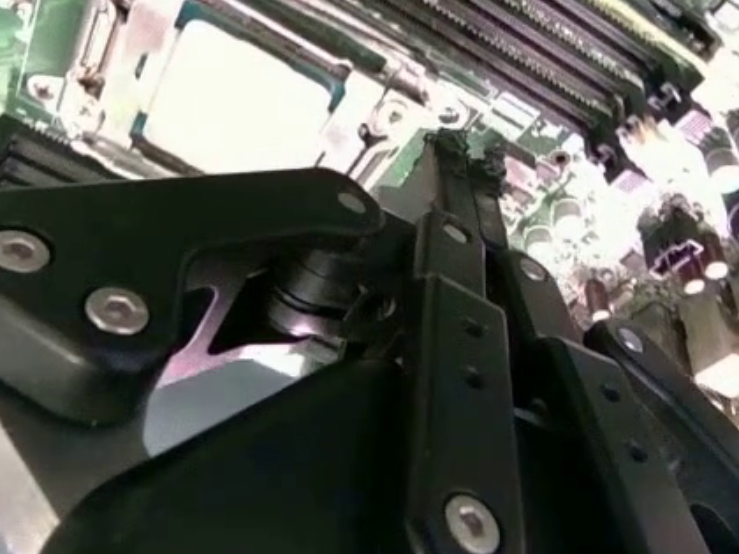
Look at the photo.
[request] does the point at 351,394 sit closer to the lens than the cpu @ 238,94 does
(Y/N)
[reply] Y
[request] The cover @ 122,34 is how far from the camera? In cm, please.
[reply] 16.6 centimeters.
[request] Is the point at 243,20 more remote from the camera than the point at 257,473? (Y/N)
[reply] Y
